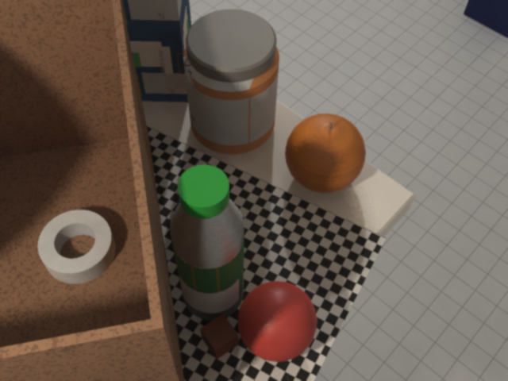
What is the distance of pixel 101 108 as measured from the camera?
0.52 m

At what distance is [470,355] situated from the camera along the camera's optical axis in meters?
1.37

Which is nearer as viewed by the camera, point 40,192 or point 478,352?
point 40,192

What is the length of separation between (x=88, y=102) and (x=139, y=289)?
0.16 m

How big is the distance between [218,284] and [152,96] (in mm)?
241

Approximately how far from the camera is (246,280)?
1.591 feet

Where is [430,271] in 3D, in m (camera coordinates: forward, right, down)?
(1.486, 0.432, 0.197)

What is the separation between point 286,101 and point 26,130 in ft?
4.30

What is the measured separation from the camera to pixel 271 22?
77.67 inches

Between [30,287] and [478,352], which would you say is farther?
[478,352]

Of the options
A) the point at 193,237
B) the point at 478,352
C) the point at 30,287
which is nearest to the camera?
the point at 193,237

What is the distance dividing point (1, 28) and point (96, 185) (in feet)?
0.50

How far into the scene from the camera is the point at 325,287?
1.584 feet

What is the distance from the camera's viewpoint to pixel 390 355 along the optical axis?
136.7 centimetres

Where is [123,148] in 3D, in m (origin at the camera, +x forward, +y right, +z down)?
(0.553, -0.119, -0.039)

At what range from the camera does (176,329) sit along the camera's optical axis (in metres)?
0.46

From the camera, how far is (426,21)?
6.522ft
